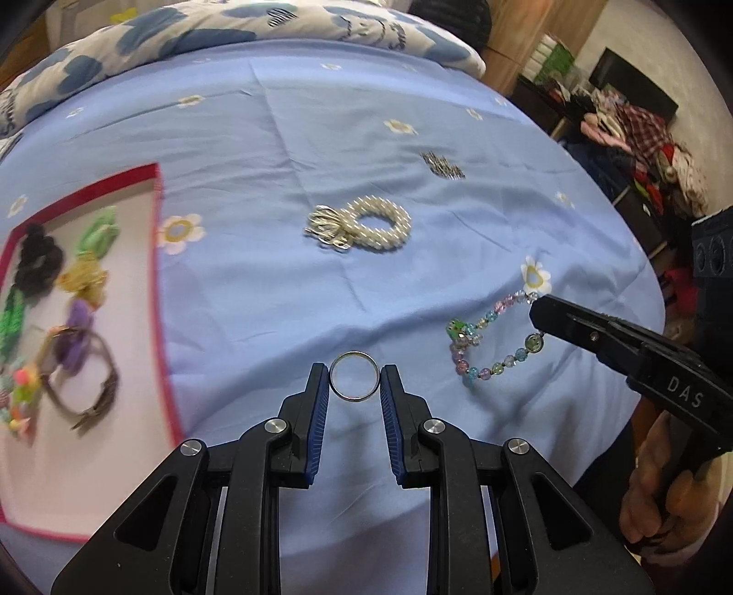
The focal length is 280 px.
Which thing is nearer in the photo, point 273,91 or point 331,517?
point 331,517

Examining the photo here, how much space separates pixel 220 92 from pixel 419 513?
558mm

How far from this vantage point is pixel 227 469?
0.06 m

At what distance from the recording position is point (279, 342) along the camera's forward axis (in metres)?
0.16

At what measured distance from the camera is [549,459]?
0.15 metres

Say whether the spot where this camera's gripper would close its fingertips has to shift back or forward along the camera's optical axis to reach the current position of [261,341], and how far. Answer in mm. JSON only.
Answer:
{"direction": "forward", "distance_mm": 30}

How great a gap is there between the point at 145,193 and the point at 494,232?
1.170ft

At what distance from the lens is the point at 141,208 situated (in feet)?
0.63

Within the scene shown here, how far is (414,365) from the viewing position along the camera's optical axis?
173mm

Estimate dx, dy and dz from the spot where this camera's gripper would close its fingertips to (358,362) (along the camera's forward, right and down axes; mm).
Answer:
(34, 3, 1)

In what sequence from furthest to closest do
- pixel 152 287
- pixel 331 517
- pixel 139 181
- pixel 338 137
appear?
pixel 338 137
pixel 139 181
pixel 152 287
pixel 331 517

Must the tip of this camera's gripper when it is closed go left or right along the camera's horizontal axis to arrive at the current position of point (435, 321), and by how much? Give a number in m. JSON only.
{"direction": "right", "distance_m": 0.057}

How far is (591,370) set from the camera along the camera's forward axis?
0.19 m

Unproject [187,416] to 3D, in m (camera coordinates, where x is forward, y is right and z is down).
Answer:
(0.125, -0.091, 0.062)

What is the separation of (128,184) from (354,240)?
9.04 inches

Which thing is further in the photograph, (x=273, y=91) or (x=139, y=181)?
(x=273, y=91)

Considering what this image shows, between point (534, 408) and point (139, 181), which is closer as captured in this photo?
point (534, 408)

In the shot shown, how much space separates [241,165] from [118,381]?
22.2 centimetres

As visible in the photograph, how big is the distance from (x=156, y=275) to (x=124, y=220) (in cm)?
8.6

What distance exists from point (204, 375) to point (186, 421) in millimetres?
29

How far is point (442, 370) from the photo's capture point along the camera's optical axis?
17.5 cm

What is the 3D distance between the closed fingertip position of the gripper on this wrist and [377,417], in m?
0.04

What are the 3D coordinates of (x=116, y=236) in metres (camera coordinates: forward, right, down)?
(0.172, -0.201, -0.055)

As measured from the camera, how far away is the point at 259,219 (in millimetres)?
211

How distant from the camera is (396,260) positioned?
218 mm

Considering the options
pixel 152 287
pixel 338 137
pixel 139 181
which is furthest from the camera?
pixel 338 137

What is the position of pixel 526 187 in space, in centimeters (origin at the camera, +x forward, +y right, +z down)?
(33.1, 25.0, -16.5)
